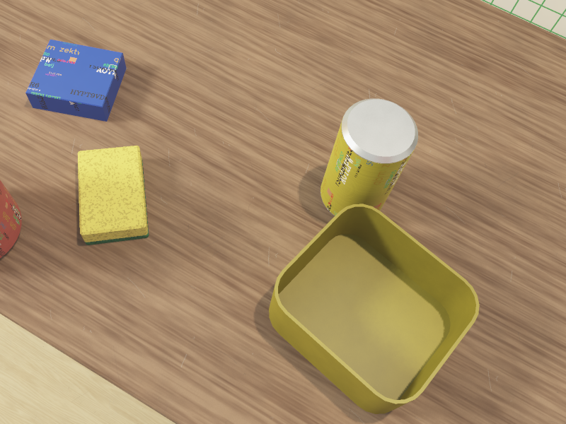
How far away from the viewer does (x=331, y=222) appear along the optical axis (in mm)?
498

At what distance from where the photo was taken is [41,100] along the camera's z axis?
0.579 m

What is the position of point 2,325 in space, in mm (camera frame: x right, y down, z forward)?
(-558, 226, 1130)

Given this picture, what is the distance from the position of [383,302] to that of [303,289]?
0.076 m

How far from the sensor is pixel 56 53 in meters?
0.596

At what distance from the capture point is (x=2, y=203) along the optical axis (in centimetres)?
48.4

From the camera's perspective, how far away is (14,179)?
1.825ft

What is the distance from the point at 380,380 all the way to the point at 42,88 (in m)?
0.435

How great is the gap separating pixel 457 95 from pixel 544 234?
0.613ft

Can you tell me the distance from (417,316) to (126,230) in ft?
0.921

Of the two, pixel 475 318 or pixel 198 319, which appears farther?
pixel 198 319

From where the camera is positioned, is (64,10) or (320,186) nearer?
(320,186)

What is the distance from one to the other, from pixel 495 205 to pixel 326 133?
194 mm

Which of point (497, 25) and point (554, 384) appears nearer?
point (554, 384)

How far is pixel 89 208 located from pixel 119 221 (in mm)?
31

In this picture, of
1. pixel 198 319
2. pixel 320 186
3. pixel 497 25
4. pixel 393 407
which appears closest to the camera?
pixel 393 407

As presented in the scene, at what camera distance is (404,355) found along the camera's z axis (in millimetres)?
512

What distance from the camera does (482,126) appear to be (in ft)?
2.104

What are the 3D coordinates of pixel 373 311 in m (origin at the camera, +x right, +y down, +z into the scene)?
(0.084, 0.093, 0.528)

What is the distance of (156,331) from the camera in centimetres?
50.4

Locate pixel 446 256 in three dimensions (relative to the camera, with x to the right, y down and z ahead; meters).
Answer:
(0.162, 0.044, 0.564)

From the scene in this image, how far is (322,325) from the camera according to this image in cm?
51.8

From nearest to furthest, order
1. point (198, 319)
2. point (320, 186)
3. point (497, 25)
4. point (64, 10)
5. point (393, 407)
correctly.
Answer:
point (393, 407)
point (198, 319)
point (320, 186)
point (64, 10)
point (497, 25)
